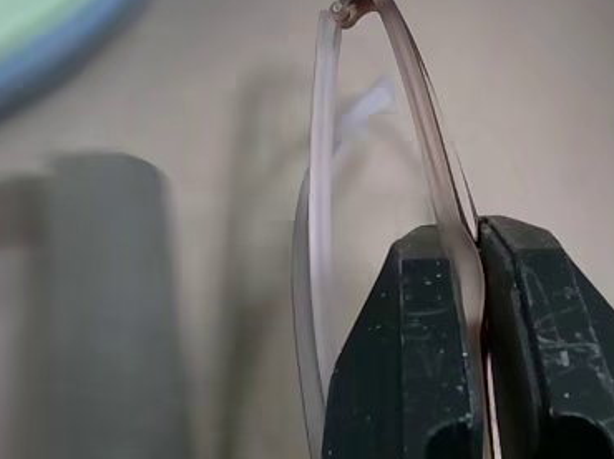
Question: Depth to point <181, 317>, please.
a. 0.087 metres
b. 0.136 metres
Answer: b

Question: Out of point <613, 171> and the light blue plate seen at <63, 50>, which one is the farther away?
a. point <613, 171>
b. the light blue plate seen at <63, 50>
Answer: b

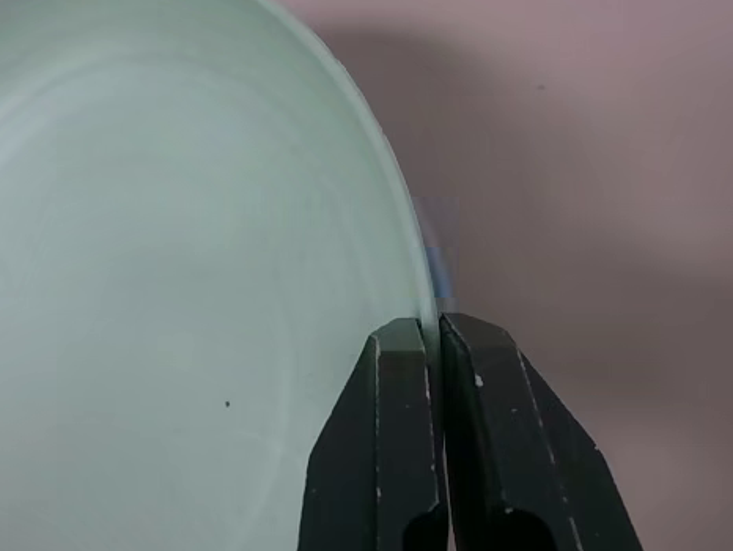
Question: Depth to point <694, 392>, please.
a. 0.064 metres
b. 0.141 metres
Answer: b

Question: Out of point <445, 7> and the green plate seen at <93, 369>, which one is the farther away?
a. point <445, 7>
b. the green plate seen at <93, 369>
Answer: a

